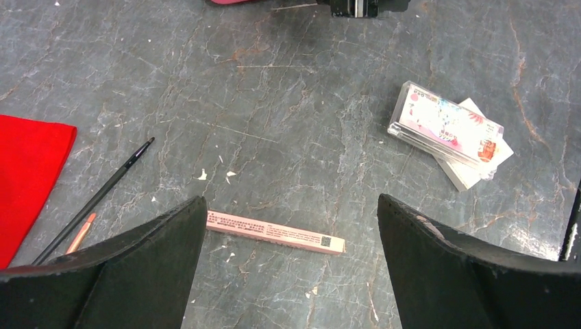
Q1. Of the two, the spot at pixel (473, 86) and the spot at pixel (538, 14), which one is farther back?
A1. spot at pixel (538, 14)

Q2. How far back from the lens is the spot at pixel (187, 249)? [cm] A rough figure will do.
A2. 12

Q3. Calculate the distance from the spot at pixel (410, 108) to the spot at pixel (212, 203). [cm] A rough figure will do.
A3. 21

Q4. depth of the spot at pixel (153, 309)
[cm] A rough figure will do.
A4. 9

Q5. What is the depth value of the spot at pixel (410, 108)? [cm] A rough figure will do.
A5. 30

Q6. Where along the depth axis is the spot at pixel (397, 239), counting from the camera? [cm] A rough figure will do.
A6. 12

Q7. What's the straight distance from the spot at pixel (187, 249) over to the spot at pixel (153, 309)? [cm] A rough figure will do.
A7. 3

Q8. Say how far the spot at pixel (397, 239) is from the spot at pixel (473, 86). [cm] A rough figure will do.
A8. 32

